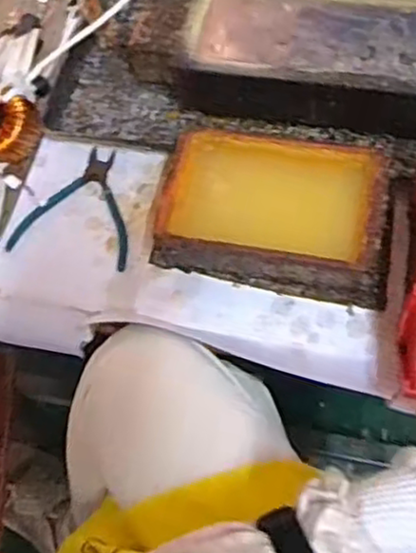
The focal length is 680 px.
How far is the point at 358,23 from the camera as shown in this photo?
69.2 centimetres

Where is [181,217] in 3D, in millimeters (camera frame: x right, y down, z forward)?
(-26, -60, 691)

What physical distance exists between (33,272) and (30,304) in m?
0.03

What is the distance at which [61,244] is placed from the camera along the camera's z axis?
0.70 m

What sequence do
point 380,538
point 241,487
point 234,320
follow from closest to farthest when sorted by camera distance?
point 380,538 → point 241,487 → point 234,320

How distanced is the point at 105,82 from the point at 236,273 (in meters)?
0.31

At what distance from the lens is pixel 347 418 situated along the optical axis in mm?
1430

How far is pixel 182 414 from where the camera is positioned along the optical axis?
60.1 cm

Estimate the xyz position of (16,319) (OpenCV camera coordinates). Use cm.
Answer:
(-18.7, 4.1, 69.3)

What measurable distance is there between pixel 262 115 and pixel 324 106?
0.07m

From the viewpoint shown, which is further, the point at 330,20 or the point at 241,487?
the point at 330,20

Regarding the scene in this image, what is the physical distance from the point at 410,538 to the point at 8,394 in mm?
510

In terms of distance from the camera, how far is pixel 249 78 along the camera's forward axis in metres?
0.67

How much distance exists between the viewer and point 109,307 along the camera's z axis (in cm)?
67.1

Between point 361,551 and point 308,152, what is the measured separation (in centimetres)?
39.0

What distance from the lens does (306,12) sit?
70.6 cm

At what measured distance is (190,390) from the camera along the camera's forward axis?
60.4cm

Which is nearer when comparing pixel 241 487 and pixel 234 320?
pixel 241 487

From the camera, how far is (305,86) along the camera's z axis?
0.67 meters

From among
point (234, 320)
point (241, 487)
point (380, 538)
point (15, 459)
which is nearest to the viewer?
point (380, 538)

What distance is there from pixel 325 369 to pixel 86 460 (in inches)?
8.96

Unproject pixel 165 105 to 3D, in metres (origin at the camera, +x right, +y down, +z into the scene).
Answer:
(-0.048, -0.195, 0.773)

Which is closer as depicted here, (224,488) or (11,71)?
(224,488)
